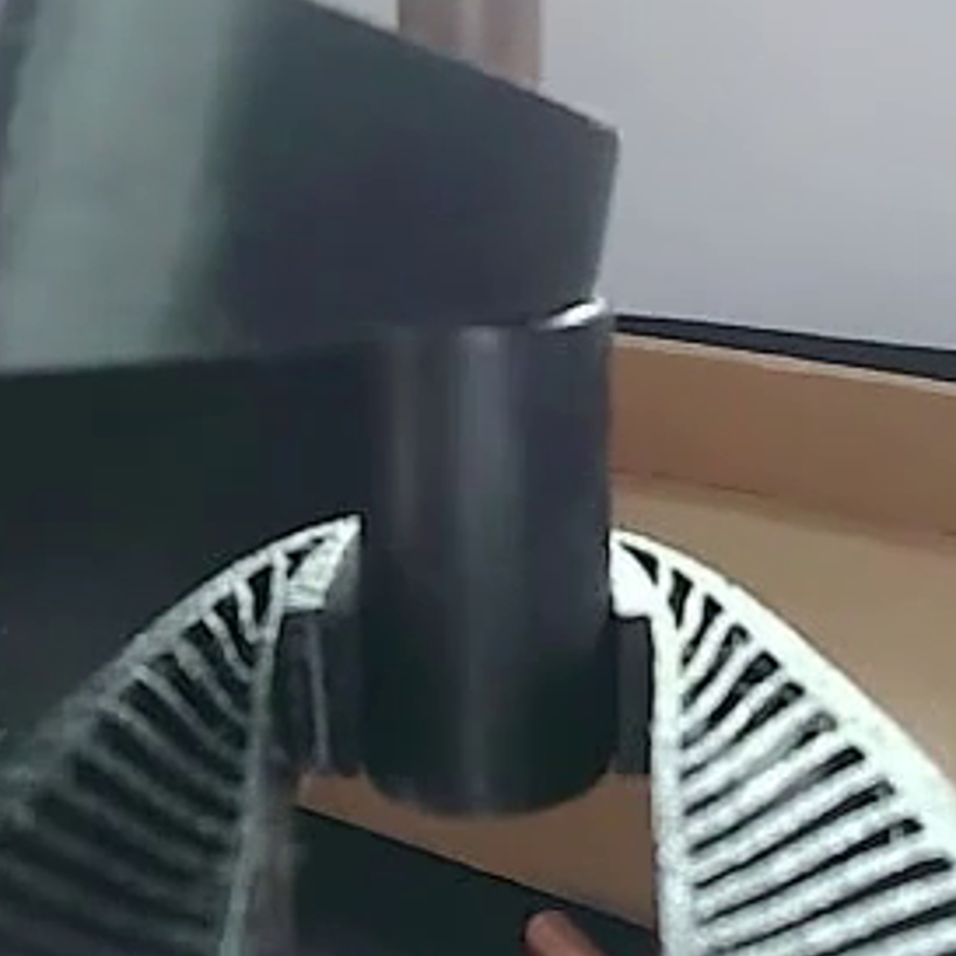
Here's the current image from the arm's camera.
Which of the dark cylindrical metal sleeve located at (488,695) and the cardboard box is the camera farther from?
the cardboard box

